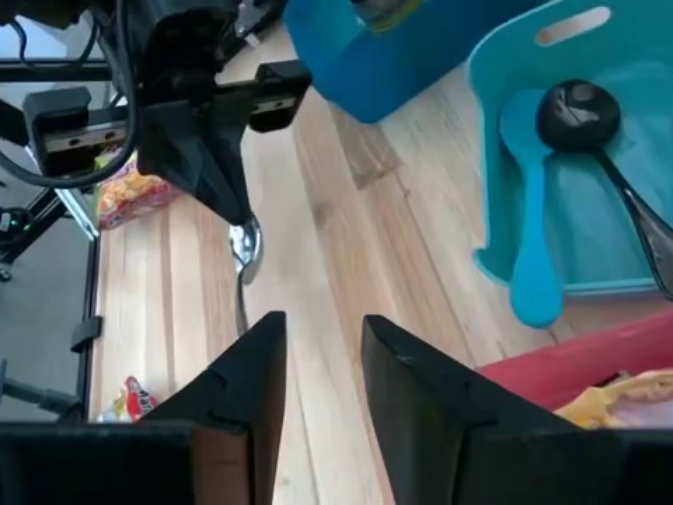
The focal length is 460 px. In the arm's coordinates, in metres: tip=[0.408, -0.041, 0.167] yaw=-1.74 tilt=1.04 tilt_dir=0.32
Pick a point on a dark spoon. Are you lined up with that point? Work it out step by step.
Dark spoon: at (581, 117)
Spot straight below the gripper: (522, 424)
Offset right in the picture: about 0.071 m
Offset up in the picture: about 0.145 m
Picture right, in the arm's axes = (cos(yaw), sin(yaw)) = (cos(-1.74), sin(-1.74)) = (-0.168, -0.986)
Picture up, in the arm's axes = (-sin(yaw), cos(yaw)) = (0.986, -0.168)
Move = offset right * picture right + offset up * picture up = 0.071 * (-0.168, -0.986) + 0.145 * (0.986, -0.168) = (0.131, -0.094) m
New position = tip + move = (0.408, -0.041) + (0.131, -0.094) = (0.539, -0.135) m
Distance to move = sqrt(0.131^2 + (-0.094)^2) = 0.161 m
Lined up (within 0.02 m)? 0.161 >= 0.02, so no
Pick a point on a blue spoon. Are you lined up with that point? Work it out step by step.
Blue spoon: at (537, 292)
Spot straight below the gripper: (522, 424)
Offset right in the picture: about 0.034 m
Offset up in the picture: about 0.034 m
Picture right, in the arm's axes = (cos(yaw), sin(yaw)) = (cos(-1.74), sin(-1.74)) = (-0.168, -0.986)
Picture up, in the arm's axes = (-sin(yaw), cos(yaw)) = (0.986, -0.168)
Move = offset right * picture right + offset up * picture up = 0.034 * (-0.168, -0.986) + 0.034 * (0.986, -0.168) = (0.028, -0.039) m
New position = tip + move = (0.408, -0.041) + (0.028, -0.039) = (0.436, -0.080) m
Distance to move = sqrt(0.028^2 + (-0.039)^2) = 0.048 m
Lined up (within 0.02 m)? 0.048 >= 0.02, so no
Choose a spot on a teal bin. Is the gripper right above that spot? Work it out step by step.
Teal bin: at (655, 55)
Spot straight below the gripper: (522, 424)
Offset right in the picture: about 0.112 m
Offset up in the picture: about 0.171 m
Picture right, in the arm's axes = (cos(yaw), sin(yaw)) = (cos(-1.74), sin(-1.74)) = (-0.168, -0.986)
Picture up, in the arm's axes = (-sin(yaw), cos(yaw)) = (0.986, -0.168)
Move = offset right * picture right + offset up * picture up = 0.112 * (-0.168, -0.986) + 0.171 * (0.986, -0.168) = (0.150, -0.139) m
New position = tip + move = (0.408, -0.041) + (0.150, -0.139) = (0.558, -0.180) m
Distance to move = sqrt(0.150^2 + (-0.139)^2) = 0.205 m
Lined up (within 0.02 m)? 0.205 >= 0.02, so no
